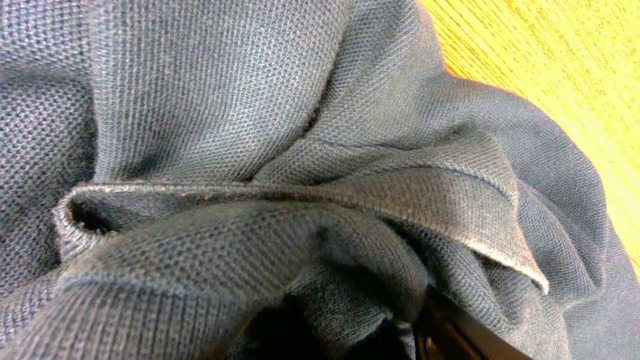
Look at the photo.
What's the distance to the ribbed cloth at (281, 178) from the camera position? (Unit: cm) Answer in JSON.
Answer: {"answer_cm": 9}
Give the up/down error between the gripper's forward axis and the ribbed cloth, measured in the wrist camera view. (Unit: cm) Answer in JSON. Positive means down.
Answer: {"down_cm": -3}
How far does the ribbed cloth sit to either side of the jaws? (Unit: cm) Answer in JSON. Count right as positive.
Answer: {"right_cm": -1}
